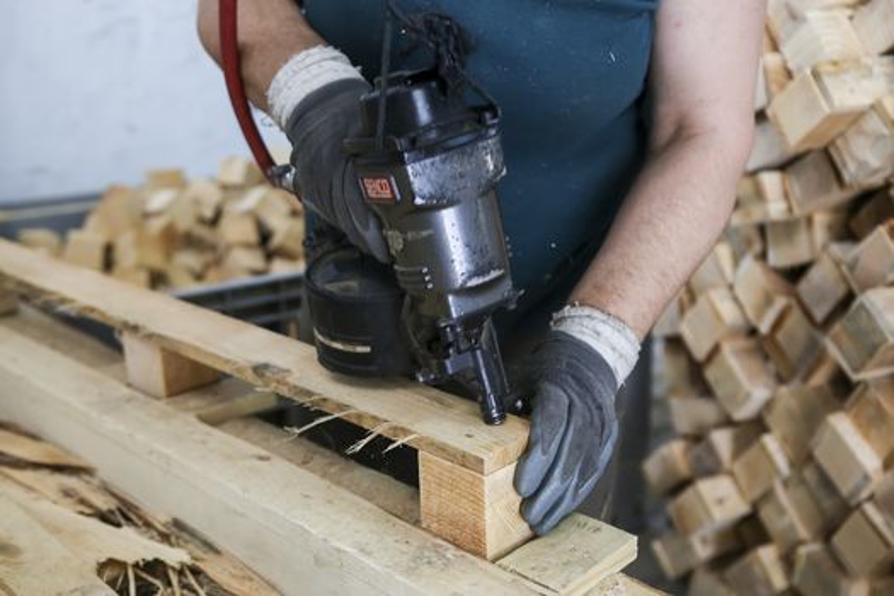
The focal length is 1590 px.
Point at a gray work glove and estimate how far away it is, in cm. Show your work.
Pixel: (573, 411)
Edges: (542, 533), (598, 309)
Size in the image = √((598 − 542)² + (533 − 309)²) = 231 px
Actual size ≈ 20.7 cm
Distance = focal length × actual size / size in the image = 1590 × 20.7 / 231 = 142.5 cm
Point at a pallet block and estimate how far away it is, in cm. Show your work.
Pixel: (814, 111)
Edges: (770, 118), (874, 99)
Size in the image = √((874 − 770)² + (118 − 99)²) = 106 px
Actual size ≈ 13.2 cm
Distance = focal length × actual size / size in the image = 1590 × 13.2 / 106 = 198.0 cm
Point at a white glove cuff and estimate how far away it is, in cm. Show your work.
Pixel: (305, 79)
Edges: (268, 104), (341, 53)
Size in the image = √((341 − 268)² + (104 − 53)²) = 89 px
Actual size ≈ 8.6 cm
Distance = focal length × actual size / size in the image = 1590 × 8.6 / 89 = 153.6 cm
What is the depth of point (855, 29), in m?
2.02
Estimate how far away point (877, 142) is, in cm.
196.6
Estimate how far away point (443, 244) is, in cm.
135.0
